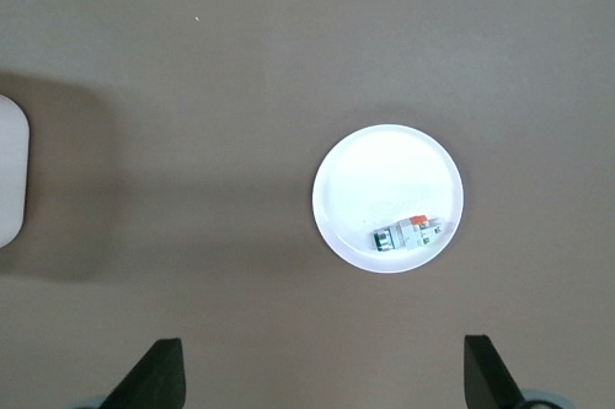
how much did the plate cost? Can't tell from the photo.
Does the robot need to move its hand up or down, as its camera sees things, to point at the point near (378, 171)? up
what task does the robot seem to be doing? Probably picking the small part up from the plate or having just placed it there, but one frame doesn't show which.
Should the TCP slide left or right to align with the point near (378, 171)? right
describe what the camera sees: A round white plate holding a small white and grey part with orange and green bits sits on a plain grey-brown surface, with a white rounded-corner object cut off at the left and two dark gripper fingers at the bottom.
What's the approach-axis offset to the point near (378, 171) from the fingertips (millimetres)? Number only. 434
